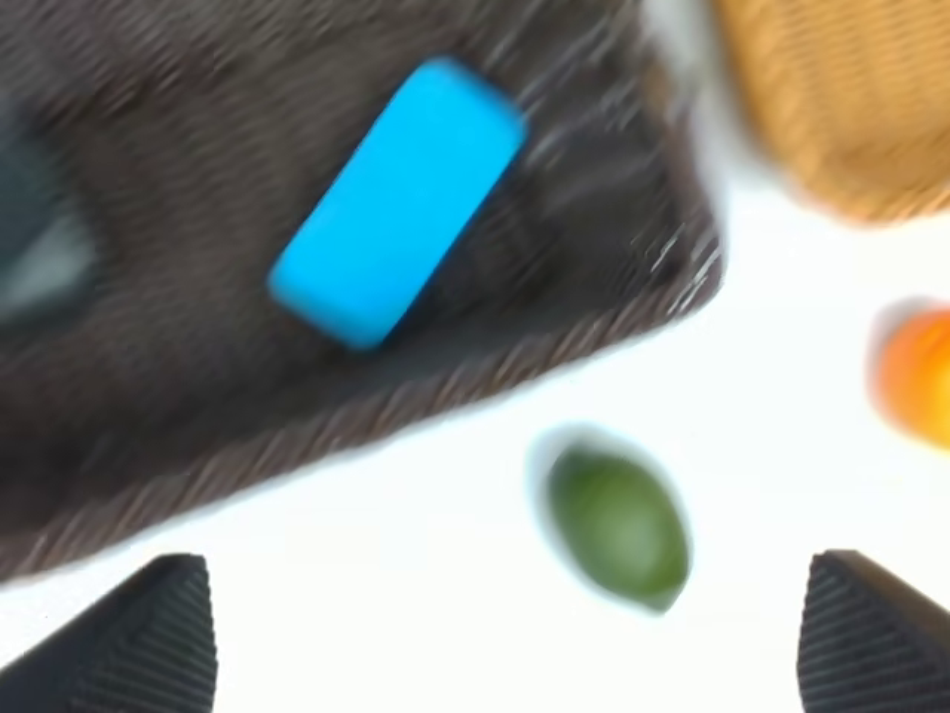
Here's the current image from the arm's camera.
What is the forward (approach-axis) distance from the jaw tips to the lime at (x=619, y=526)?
0.193 m.

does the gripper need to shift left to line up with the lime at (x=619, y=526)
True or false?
False.

